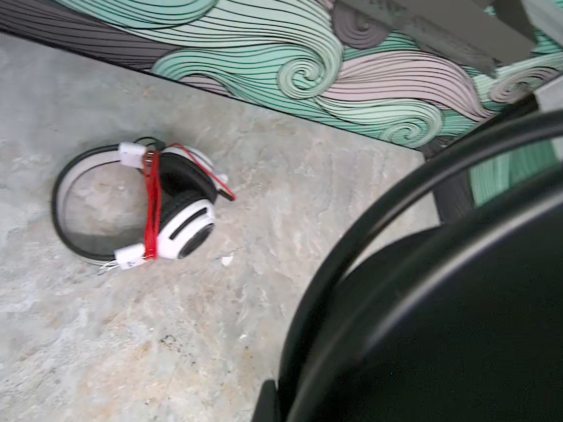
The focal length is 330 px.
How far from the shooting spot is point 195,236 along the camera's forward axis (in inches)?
17.74

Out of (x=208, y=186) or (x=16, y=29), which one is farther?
(x=16, y=29)

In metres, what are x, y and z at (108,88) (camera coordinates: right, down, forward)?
(-0.286, -0.190, 0.550)

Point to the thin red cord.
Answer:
(152, 214)

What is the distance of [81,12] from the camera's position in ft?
1.68

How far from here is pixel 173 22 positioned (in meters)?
0.54

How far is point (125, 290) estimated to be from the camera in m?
0.46

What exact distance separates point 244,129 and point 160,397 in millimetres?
439

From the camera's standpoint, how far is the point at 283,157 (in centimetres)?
67.2

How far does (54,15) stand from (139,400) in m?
0.54

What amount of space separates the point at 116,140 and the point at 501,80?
0.76 meters

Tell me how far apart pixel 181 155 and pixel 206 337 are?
248 mm

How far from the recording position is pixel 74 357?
0.41 meters

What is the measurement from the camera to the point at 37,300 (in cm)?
41.6

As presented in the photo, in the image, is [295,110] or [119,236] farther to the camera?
[295,110]

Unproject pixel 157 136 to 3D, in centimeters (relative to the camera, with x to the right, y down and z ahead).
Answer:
(-20.8, -11.7, 56.0)

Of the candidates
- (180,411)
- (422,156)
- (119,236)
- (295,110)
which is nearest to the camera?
(180,411)

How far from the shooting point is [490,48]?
41.7cm
